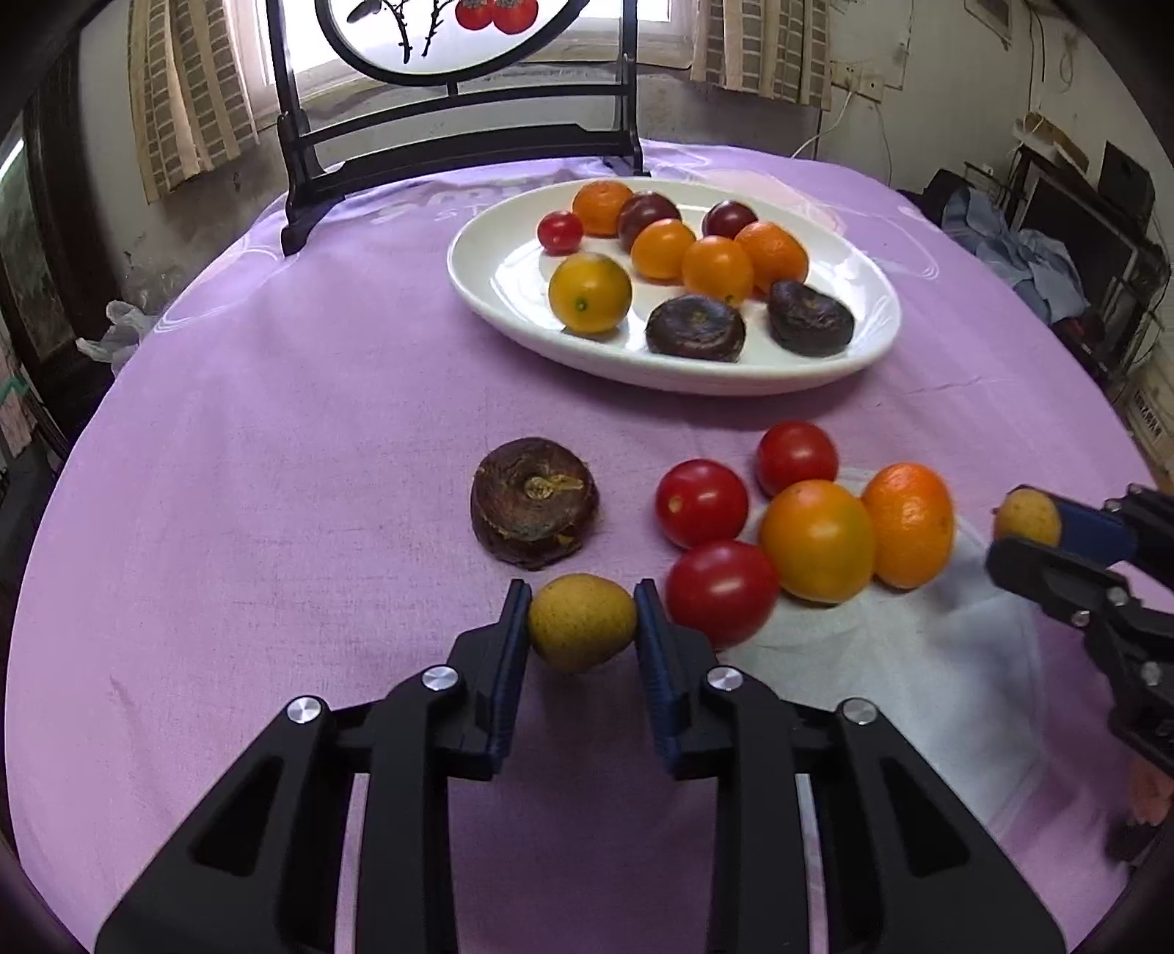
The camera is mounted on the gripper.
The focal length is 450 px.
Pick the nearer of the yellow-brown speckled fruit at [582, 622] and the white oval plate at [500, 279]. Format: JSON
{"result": "yellow-brown speckled fruit"}
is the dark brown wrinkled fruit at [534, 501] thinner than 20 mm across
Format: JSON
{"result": false}
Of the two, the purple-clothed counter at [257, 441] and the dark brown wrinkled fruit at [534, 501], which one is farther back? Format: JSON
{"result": "purple-clothed counter"}
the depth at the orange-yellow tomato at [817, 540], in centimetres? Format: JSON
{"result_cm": 12}
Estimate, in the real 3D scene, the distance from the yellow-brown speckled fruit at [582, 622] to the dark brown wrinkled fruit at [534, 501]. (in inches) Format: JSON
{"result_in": 2}
